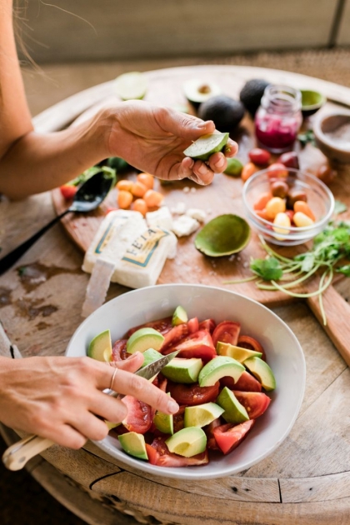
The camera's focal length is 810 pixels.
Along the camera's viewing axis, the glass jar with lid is 1235 millimeters out.
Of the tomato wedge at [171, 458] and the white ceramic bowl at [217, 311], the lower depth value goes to the tomato wedge.
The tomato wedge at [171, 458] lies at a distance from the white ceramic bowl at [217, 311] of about 205 millimeters.
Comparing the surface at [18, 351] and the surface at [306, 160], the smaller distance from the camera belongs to the surface at [18, 351].
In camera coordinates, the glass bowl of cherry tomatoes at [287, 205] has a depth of 1157 millimeters.
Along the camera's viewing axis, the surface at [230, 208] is 1178 millimeters out.
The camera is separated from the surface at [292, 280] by 1067 millimeters.
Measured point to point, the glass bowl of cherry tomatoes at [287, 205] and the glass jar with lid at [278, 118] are 158 millimeters apart.
